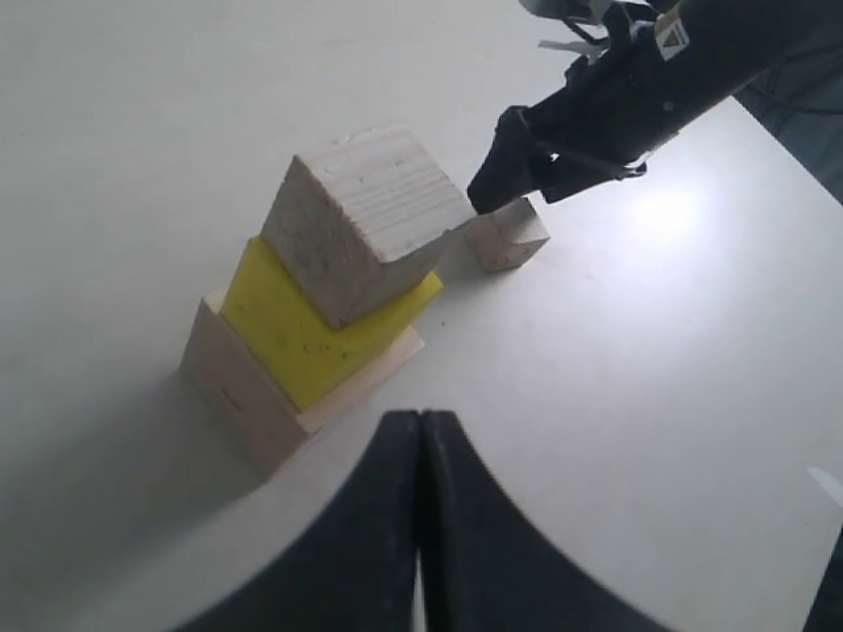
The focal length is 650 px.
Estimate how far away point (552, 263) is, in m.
0.52
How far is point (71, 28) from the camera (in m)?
0.44
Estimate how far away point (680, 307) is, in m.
0.55
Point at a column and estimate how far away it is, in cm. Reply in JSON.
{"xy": [329, 303], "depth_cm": 23.7}
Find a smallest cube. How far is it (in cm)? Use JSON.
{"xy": [507, 237], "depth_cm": 45.0}
